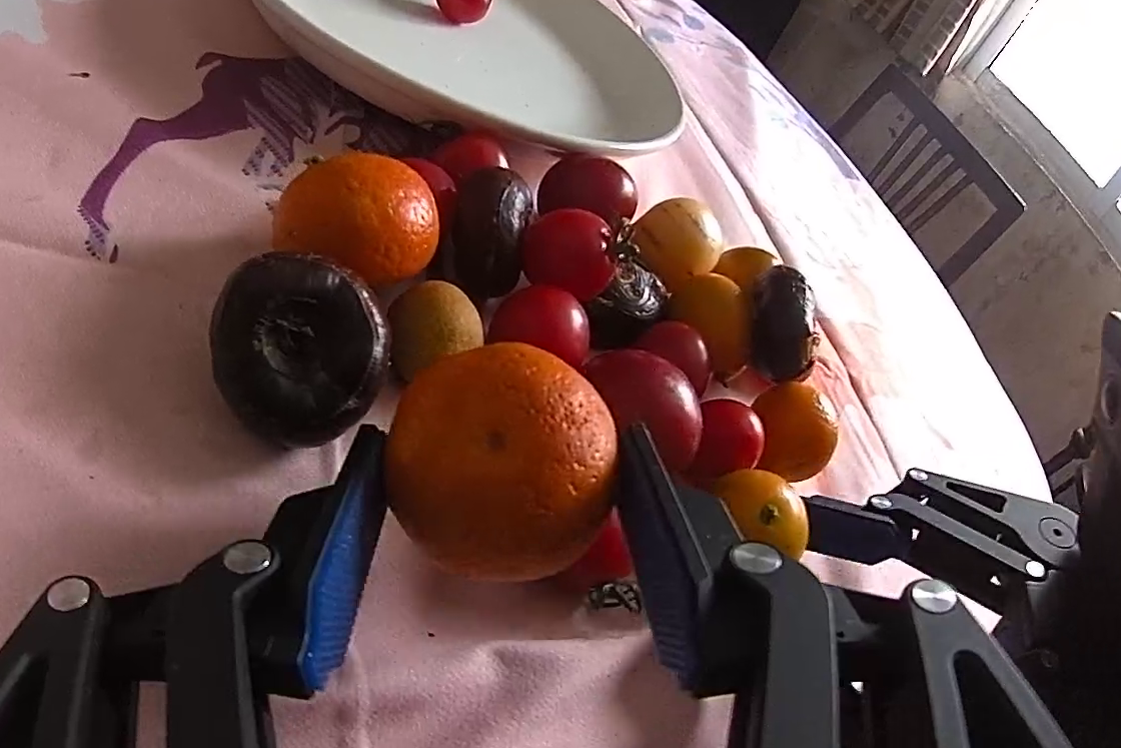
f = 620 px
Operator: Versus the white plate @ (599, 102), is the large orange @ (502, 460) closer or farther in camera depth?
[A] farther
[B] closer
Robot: [B]
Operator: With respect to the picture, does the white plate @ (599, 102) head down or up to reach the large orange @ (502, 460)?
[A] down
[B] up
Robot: [A]
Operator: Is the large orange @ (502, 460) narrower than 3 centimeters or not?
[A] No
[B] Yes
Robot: [A]
